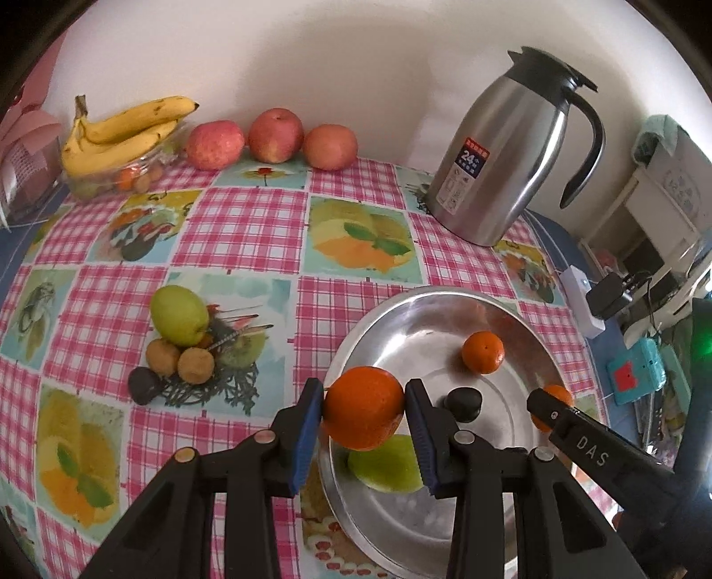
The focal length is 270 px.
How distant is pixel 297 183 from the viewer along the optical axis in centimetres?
29.9

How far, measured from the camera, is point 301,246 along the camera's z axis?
24.5cm

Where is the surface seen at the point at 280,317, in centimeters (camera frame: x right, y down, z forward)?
(-6.2, 0.3, 20.6)

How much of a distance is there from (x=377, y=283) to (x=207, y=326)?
0.487 ft

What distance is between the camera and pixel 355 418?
0.103 m

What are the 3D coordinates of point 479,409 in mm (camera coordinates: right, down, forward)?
(88, 72, 182)

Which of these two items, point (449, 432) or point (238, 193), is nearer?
point (449, 432)

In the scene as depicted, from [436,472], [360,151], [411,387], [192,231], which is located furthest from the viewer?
[360,151]

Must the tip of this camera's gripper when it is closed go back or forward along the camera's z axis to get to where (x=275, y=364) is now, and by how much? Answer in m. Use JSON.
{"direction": "forward", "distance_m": 0.055}

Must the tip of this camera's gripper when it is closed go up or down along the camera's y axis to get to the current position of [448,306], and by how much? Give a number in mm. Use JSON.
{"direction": "up", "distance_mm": 41}

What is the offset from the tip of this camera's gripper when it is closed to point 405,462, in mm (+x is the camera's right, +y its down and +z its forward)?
(26, 51, 9)

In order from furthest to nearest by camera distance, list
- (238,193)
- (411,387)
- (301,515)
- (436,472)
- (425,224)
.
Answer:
(425,224)
(238,193)
(301,515)
(411,387)
(436,472)

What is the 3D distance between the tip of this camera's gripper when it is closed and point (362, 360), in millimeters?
54

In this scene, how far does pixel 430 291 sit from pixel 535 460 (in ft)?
0.538

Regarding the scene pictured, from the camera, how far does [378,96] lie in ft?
0.977

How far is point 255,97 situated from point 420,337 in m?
0.382

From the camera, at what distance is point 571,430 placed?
0.303ft

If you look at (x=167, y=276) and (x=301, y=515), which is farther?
(x=167, y=276)

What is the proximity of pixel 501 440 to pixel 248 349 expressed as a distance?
219 mm

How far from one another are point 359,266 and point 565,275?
0.348 metres

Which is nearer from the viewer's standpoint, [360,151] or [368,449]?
[368,449]

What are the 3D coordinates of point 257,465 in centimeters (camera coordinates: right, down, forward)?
(-2.8, 4.2, 6.3)

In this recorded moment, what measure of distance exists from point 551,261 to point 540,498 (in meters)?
0.450

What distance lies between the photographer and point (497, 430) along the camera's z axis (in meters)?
0.199

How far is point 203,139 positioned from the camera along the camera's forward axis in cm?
24.1

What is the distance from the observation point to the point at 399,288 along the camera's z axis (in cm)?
25.0

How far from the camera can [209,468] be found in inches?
2.50
